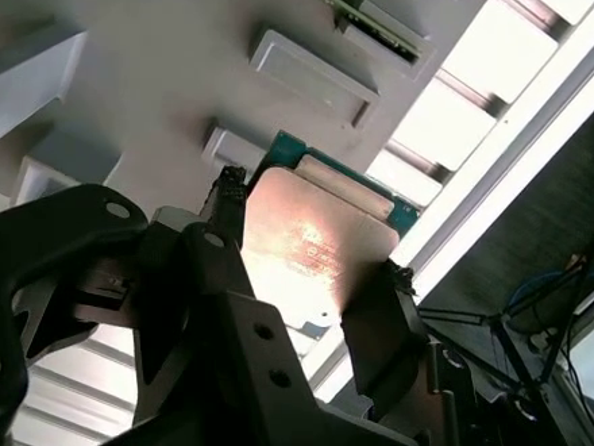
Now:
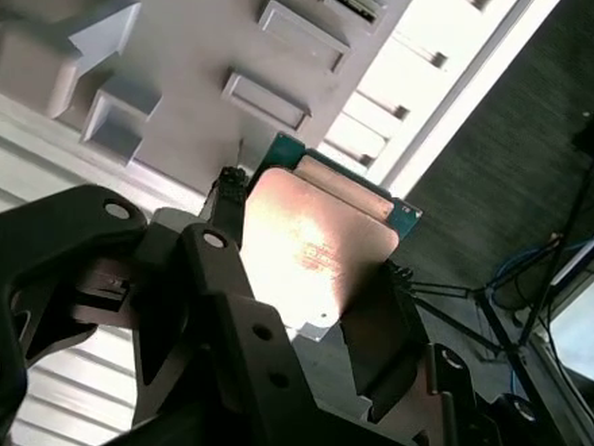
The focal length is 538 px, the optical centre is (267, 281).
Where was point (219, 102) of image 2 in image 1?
[199, 161]
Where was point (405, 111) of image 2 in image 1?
[447, 172]
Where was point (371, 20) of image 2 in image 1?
[412, 60]
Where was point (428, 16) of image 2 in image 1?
[486, 50]
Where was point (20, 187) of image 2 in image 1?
out of view
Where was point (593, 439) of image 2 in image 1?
out of view
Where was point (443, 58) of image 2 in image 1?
[502, 105]
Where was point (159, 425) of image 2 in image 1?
on the gripper
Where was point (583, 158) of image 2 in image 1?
out of view
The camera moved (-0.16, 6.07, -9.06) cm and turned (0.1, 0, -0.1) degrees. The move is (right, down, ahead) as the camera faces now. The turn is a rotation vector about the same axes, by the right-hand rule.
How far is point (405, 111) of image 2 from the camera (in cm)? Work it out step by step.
Same point in image 1: (447, 172)
Lens distortion: small
With the camera's turn undone = (447, 172) rotated by (-0.1, 0, 0.1) degrees = (447, 173)
Disparity in y = 173 - 111 = 62 px
Pixels from centre = 173 - 281 = -108 px
Depth = (focal length × move down - pixels from centre × move ahead) / disparity = (538 × 6.07 - (-108) × (-9.06)) / 62 = (3265.66 - 978.48) / 62 = 2287.18 / 62 = 36.9 cm
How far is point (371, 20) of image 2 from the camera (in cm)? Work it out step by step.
Same point in image 1: (412, 60)
Lens distortion: small
With the camera's turn undone = (412, 60) rotated by (-0.1, 0, 0.1) degrees = (412, 61)
Disparity in x = 412 - 371 = 41 px
Pixels from centre = 412 - 267 = 145 px
Depth = (focal length × move right - pixels from centre × move ahead) / disparity = (538 × (-0.16) - 145 × (-9.06)) / 41 = (-86.08 - (-1313.7)) / 41 = 1227.62 / 41 = 29.9 cm
